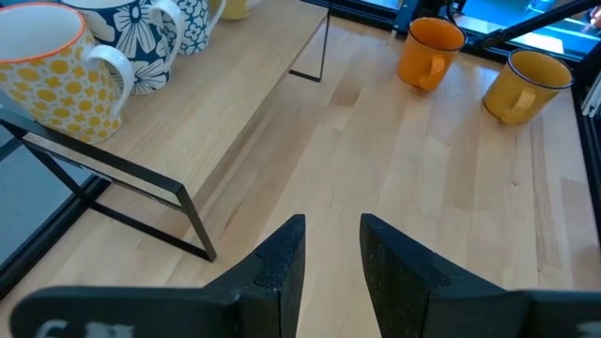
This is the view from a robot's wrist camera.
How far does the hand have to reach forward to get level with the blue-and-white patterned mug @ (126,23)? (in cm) about 21.8 cm
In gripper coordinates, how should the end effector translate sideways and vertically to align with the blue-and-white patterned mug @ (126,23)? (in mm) 178 mm to the left / 90 mm up
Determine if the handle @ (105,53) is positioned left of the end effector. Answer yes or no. yes
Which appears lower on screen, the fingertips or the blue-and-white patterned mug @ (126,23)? the fingertips
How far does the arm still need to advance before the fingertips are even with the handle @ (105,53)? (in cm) about 17.2 cm
